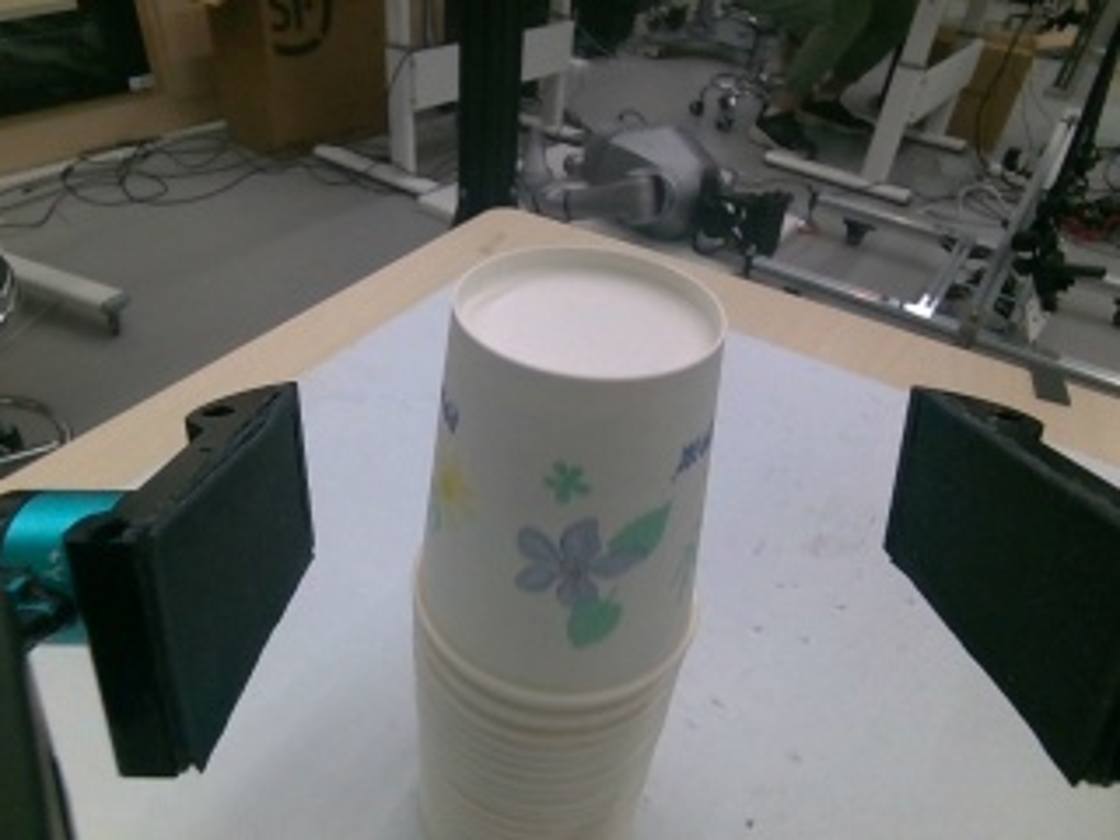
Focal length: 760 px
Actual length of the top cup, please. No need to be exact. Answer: 10 cm.
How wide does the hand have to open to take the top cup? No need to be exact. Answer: 6 cm.
